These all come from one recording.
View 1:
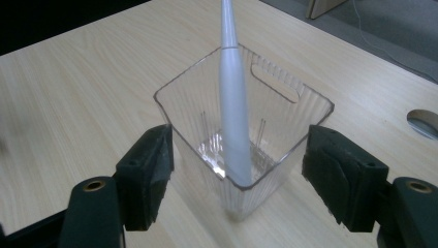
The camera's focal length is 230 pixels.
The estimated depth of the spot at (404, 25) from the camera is 157 cm.
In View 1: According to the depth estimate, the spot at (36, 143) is 29 cm from the camera.
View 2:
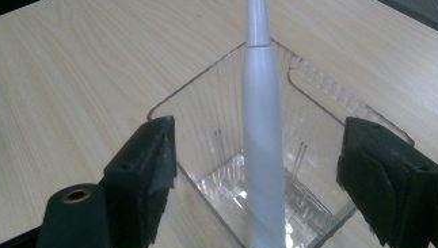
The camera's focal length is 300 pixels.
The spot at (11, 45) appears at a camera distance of 38 cm.
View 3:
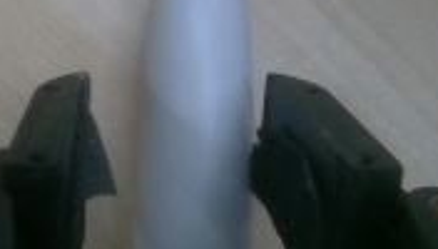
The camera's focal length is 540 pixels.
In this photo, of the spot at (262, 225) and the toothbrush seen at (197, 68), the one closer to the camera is the toothbrush seen at (197, 68).
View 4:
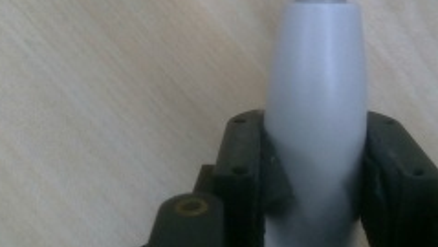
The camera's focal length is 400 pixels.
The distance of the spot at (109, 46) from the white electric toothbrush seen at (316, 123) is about 8 cm.
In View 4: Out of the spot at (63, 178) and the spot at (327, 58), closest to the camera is the spot at (327, 58).
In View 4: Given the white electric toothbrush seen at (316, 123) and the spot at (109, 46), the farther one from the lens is the spot at (109, 46).
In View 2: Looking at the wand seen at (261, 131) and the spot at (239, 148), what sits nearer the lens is the wand seen at (261, 131).
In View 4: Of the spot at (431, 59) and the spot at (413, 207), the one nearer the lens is the spot at (413, 207).
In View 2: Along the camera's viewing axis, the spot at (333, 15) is 37 cm out.
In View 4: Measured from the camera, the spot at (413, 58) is 12 cm away.
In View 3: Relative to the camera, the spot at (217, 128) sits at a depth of 10 cm.
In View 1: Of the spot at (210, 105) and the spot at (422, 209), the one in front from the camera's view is the spot at (422, 209).
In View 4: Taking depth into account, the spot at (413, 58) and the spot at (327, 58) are 6 cm apart.
